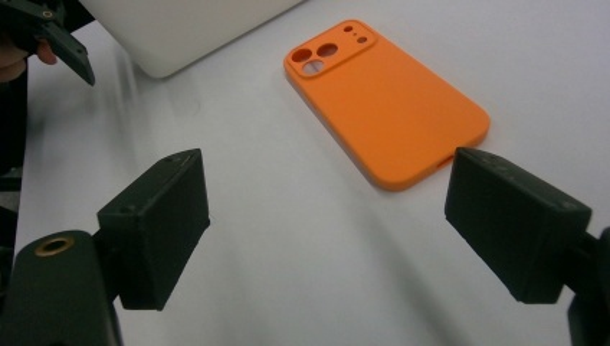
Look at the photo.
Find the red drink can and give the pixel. This photo doesn't show any red drink can.
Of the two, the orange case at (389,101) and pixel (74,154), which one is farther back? Pixel (74,154)
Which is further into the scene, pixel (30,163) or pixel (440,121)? Pixel (30,163)
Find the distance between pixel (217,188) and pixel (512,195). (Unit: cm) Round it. Approx. 18 cm
